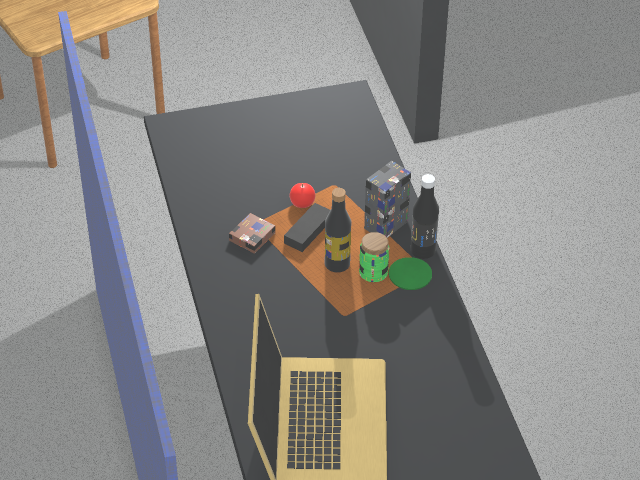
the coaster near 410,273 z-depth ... 3.74 m
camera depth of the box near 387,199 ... 3.73 m
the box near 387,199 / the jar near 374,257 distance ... 0.16 m
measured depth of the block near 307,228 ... 3.81 m
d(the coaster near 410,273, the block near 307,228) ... 0.27 m
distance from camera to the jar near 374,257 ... 3.66 m
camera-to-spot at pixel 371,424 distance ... 3.42 m
